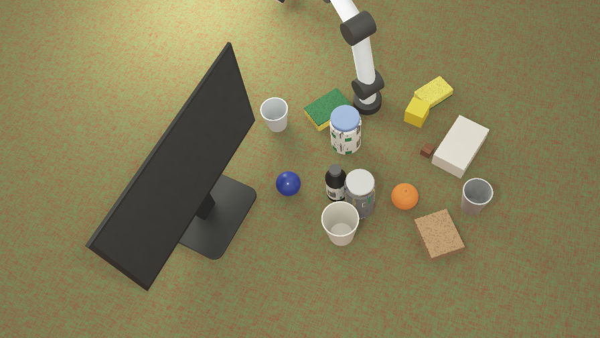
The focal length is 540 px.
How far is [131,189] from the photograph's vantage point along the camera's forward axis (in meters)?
1.051

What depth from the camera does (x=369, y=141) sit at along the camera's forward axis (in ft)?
4.964

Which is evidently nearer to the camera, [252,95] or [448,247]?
[448,247]

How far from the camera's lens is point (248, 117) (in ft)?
4.653

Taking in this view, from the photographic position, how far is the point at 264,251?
1.397 m

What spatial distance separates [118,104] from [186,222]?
0.537m

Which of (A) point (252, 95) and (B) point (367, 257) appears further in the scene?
(A) point (252, 95)

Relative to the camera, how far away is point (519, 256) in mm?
1330

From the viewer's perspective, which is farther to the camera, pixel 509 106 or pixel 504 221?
pixel 509 106

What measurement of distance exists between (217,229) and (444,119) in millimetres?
694

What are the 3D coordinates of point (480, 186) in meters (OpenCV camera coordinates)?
(0.449, 0.044, 1.353)

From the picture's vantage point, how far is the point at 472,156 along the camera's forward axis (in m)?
1.408

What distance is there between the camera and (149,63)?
1.714 m

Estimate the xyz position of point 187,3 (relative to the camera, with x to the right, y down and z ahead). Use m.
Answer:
(-0.376, -0.551, 1.815)

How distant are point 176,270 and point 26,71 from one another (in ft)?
2.872

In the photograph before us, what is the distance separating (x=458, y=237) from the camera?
1330 mm

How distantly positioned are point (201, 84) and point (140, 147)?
20.40 inches
